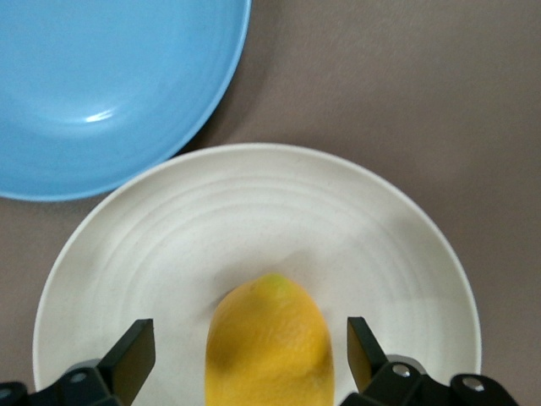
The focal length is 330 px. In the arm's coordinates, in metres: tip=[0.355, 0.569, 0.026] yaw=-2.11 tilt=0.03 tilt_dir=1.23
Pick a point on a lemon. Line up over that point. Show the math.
Lemon: at (270, 342)
Where the gripper would land: (251, 323)
Gap right in the picture: about 0.011 m
Gap up in the picture: about 0.008 m, after correcting for the viewing angle (in raw pixels, the point is below the landing spot)
Picture right, in the arm's axes = (cos(yaw), sin(yaw)) = (cos(-2.11), sin(-2.11)) = (-0.513, -0.858)
Picture up, in the arm's axes = (-sin(yaw), cos(yaw)) = (0.858, -0.513)
Move = gap right * picture right + gap up * picture up = 0.011 * (-0.513, -0.858) + 0.008 * (0.858, -0.513) = (0.001, -0.014) m
Goal = tip + move = (0.355, 0.569) + (0.001, -0.014) = (0.356, 0.555) m
Distance to move = sqrt(0.001^2 + (-0.014)^2) = 0.014 m
Lined up to begin with (within 0.02 m)? 0.014 < 0.02, so yes
